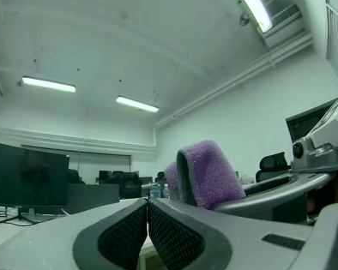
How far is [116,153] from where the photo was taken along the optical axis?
3.97 m

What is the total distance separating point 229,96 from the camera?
3105mm

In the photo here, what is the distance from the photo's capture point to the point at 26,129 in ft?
6.86

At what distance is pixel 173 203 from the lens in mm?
100

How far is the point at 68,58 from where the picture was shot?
6.749 feet

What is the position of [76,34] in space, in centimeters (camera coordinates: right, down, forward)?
(-162.4, -191.0, 167.0)

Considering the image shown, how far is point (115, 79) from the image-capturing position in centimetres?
295.3

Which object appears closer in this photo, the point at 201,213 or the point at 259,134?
the point at 201,213

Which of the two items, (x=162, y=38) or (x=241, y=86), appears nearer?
(x=162, y=38)

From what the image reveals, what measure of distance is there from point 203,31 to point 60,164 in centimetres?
298.8

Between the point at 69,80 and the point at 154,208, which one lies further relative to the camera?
the point at 69,80

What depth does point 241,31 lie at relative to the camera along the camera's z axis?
82.99 inches

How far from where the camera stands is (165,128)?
450.3cm

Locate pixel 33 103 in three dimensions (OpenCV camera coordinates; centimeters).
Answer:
(-375.3, -93.1, 242.6)

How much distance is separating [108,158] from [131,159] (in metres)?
0.79

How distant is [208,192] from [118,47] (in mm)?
2939

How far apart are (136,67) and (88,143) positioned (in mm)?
2497

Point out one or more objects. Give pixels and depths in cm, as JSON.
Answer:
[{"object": "cloth", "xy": [205, 173], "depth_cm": 11.0}]
